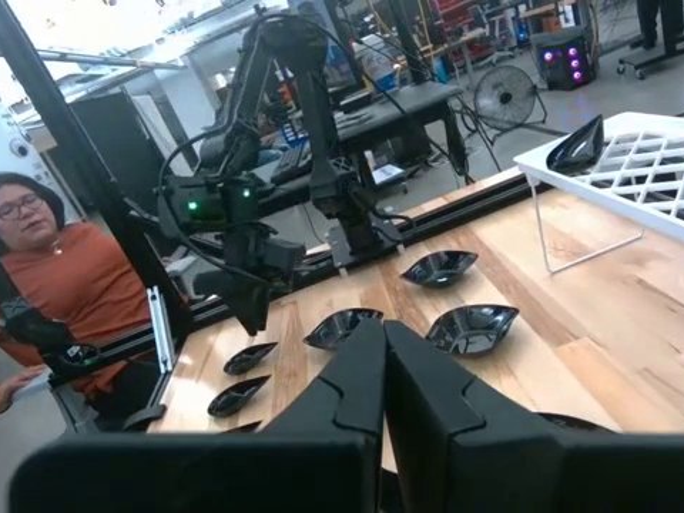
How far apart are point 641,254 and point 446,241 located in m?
0.30

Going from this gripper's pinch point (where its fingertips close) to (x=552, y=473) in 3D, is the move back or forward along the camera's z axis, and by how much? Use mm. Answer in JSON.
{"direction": "back", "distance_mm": 72}

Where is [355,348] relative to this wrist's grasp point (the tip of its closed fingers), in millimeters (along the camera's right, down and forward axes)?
(-7, -2, -23)

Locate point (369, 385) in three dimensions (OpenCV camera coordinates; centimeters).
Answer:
(0.4, 2.0, 7.2)

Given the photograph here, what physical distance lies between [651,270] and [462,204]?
40.7cm

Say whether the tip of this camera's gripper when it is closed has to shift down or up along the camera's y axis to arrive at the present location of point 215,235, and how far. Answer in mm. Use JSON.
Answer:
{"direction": "up", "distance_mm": 46}

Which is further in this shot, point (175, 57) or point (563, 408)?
point (175, 57)

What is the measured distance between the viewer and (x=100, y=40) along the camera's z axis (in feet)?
14.67

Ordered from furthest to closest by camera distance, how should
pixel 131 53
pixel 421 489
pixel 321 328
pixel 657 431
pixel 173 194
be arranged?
pixel 131 53 > pixel 321 328 > pixel 173 194 > pixel 657 431 > pixel 421 489

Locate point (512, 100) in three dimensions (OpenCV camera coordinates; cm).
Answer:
(136.6, -125.3, 370.9)

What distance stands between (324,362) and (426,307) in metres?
0.16

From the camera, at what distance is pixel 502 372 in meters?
0.46

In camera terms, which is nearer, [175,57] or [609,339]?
[609,339]

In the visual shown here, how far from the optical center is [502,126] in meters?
3.74

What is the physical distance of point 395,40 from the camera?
1804 mm

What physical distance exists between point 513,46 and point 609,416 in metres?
4.91

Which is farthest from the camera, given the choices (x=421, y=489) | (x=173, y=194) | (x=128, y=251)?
(x=128, y=251)

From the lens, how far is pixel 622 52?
4.13 m

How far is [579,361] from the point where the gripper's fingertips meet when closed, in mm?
390

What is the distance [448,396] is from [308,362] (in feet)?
1.89

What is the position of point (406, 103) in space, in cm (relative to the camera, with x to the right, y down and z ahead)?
(21.1, -49.9, 150.8)

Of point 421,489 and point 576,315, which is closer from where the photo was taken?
point 421,489

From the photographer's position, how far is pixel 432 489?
0.221 feet

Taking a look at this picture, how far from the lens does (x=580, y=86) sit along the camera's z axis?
4111mm

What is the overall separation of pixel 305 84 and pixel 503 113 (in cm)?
343.7

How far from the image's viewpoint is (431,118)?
4.752ft

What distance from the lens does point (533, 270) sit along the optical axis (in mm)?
609
